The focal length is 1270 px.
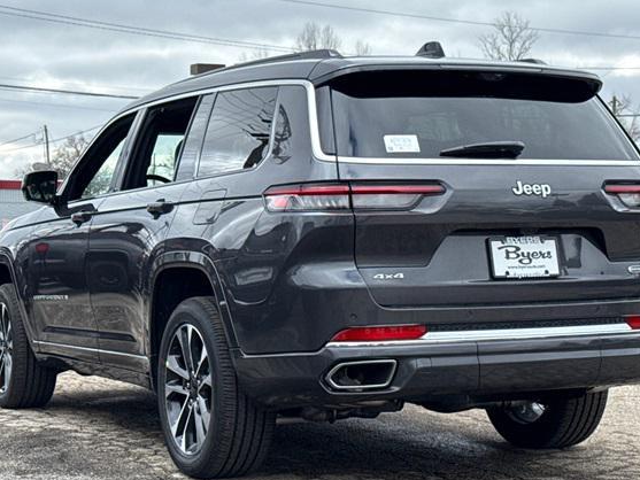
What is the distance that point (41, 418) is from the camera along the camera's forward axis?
7.85 meters

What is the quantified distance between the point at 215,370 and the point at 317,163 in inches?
40.9

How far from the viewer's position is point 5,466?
6.17 m

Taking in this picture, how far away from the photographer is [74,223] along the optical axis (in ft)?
23.8

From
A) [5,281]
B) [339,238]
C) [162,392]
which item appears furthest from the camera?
[5,281]

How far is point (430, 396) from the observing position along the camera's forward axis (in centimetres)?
509

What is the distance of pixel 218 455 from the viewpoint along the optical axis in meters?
5.50

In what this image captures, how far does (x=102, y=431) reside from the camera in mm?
7304

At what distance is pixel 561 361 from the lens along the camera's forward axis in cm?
522

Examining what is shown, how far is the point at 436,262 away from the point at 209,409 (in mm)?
1287

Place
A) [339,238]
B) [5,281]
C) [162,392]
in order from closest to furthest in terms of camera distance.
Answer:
[339,238] → [162,392] → [5,281]

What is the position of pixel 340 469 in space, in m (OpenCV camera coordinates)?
(0.10, 1.10, 6.08)

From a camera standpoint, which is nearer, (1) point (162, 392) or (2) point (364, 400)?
(2) point (364, 400)

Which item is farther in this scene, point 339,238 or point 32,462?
point 32,462

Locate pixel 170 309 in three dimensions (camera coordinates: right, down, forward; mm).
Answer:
(-731, 340, 6226)

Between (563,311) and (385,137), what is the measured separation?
104 cm

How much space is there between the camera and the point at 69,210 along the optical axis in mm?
7415

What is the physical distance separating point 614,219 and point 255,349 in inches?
64.0

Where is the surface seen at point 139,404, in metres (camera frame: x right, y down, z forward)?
(-1.21, 1.10, 8.50)

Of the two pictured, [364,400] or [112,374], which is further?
[112,374]

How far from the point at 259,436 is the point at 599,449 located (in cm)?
205

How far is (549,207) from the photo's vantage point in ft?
17.3

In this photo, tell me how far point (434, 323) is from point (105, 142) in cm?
309
